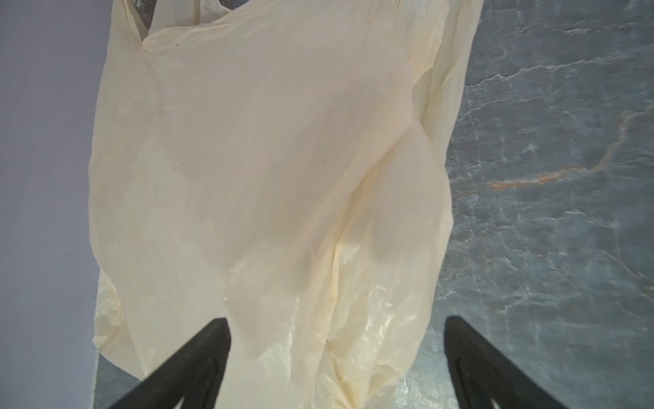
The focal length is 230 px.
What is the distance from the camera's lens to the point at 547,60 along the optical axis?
187 millimetres

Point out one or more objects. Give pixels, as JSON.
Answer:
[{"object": "flat plastic bag", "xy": [265, 159]}]

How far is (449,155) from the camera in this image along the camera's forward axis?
0.202 metres

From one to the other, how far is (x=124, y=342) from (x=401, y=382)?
31.0cm

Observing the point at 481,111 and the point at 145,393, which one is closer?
the point at 145,393

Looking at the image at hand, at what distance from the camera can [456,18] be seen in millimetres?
200

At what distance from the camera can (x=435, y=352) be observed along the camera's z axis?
201mm

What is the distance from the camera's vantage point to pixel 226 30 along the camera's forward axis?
230 millimetres

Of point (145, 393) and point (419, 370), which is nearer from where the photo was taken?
point (145, 393)

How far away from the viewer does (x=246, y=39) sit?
22.6 centimetres

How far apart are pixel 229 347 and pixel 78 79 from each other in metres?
0.392

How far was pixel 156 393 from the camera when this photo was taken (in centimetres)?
6.0

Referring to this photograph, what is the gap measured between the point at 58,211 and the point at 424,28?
45.9 centimetres

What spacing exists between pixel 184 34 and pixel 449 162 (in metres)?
0.289

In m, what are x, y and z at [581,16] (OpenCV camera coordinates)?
(0.200, -0.139, 0.183)

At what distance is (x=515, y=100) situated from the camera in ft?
0.628

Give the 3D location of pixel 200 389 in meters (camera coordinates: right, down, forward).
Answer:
(-0.046, 0.061, 0.080)

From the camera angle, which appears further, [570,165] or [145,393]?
[570,165]
